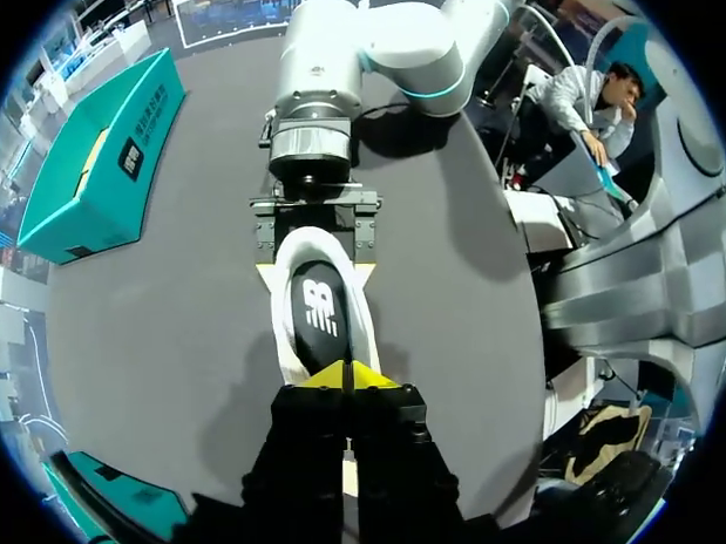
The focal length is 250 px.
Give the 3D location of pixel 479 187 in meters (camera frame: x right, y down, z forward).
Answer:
(0.197, -0.144, 0.371)

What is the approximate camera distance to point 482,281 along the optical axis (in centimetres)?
32.7

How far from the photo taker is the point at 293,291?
0.243 m

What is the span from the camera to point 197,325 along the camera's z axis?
0.252m

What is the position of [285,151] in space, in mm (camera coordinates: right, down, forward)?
(-56, -87, 159)

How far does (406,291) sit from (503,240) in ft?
0.633

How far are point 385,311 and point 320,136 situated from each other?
206 millimetres

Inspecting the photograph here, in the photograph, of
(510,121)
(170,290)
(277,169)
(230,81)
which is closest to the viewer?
(277,169)

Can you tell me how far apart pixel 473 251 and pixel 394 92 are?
356 millimetres

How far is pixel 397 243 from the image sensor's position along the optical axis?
319 mm

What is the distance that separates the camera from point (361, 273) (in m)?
0.245

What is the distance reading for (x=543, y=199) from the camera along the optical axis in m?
0.705

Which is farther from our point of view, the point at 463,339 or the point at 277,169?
the point at 463,339

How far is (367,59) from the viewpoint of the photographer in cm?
20.6

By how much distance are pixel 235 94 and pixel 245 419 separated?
554mm

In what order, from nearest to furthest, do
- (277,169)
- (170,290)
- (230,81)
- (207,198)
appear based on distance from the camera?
1. (277,169)
2. (170,290)
3. (207,198)
4. (230,81)

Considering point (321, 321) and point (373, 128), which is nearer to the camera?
point (321, 321)

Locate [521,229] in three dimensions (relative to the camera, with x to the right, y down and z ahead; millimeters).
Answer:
(485, -131, 642)

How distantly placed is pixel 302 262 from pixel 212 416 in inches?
8.93

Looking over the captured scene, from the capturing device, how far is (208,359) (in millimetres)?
245

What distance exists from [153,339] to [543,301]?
0.912 m

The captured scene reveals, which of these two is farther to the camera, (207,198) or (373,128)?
(373,128)

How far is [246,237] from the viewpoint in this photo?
289 millimetres
